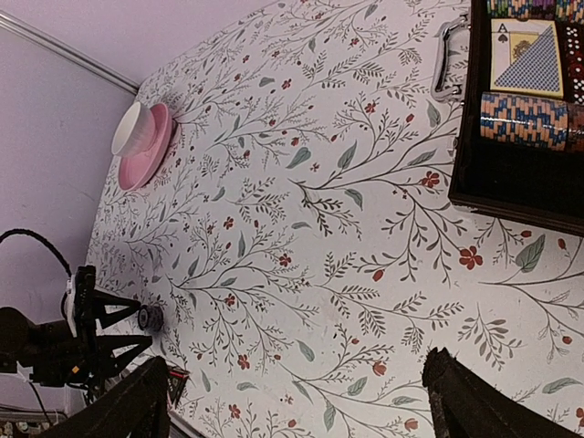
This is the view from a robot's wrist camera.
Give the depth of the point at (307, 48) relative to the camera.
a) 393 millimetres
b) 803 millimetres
a
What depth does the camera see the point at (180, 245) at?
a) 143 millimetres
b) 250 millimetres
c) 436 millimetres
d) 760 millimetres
c
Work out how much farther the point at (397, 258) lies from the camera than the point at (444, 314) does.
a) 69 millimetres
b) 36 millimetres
b
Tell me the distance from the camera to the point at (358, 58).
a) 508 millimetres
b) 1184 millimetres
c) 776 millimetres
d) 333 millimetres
d
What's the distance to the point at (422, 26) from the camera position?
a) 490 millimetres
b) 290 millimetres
b
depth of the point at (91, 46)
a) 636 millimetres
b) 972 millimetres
a
